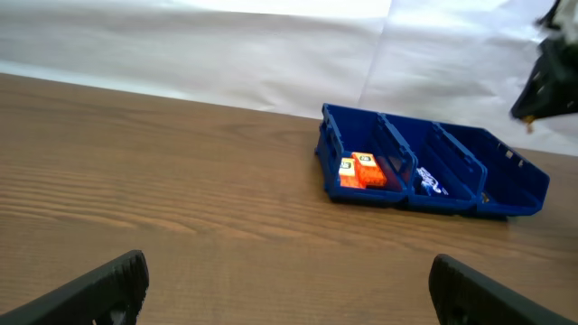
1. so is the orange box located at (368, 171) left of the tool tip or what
No.
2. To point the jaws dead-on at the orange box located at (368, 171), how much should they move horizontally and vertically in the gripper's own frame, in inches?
3.9 in right / 4.6 in down.
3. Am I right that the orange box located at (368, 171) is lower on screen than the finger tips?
No.
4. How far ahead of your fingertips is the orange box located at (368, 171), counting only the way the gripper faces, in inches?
11.6 in.
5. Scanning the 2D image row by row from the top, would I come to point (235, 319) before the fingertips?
No.
